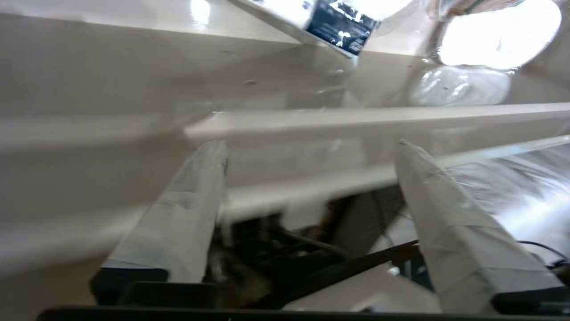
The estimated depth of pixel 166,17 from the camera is 26.9 cm.
